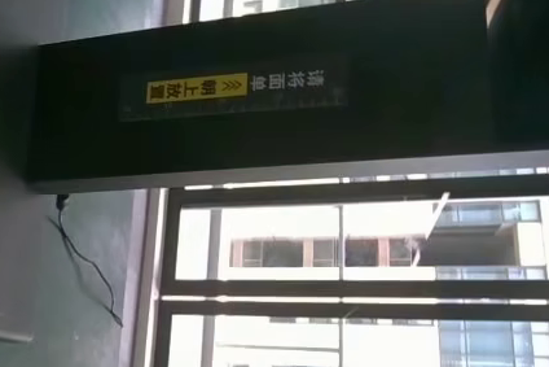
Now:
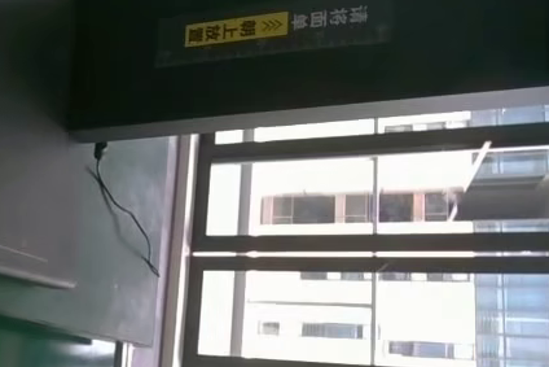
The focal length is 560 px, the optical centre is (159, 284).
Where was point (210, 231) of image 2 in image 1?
[179, 275]
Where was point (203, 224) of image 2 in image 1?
[173, 268]
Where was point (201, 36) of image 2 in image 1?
[162, 94]
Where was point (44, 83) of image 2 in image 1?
[4, 135]
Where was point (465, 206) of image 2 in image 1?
[427, 252]
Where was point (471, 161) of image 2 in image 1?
[432, 210]
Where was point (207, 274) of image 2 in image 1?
[176, 317]
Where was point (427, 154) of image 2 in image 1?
[390, 204]
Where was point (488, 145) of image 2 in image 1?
[447, 196]
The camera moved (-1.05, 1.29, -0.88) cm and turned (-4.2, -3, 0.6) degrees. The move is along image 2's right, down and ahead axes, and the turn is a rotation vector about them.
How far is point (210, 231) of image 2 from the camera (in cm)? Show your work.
Same point in image 1: (179, 275)
Lens distortion: small
Without the rotation = (179, 275) rotated by (4.2, 3, -0.6) degrees = (208, 233)
Parallax in x = 208 - 210 = -2 px, too small to triangulate
Estimated depth ≈ 315.2 cm
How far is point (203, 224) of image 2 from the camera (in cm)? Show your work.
Same point in image 1: (173, 268)
Lens distortion: small
Without the rotation = (173, 268) rotated by (4.2, 3, -0.6) degrees = (202, 226)
Parallax in y = 226 - 224 = 2 px, too small to triangulate
Estimated depth ≈ 318.0 cm
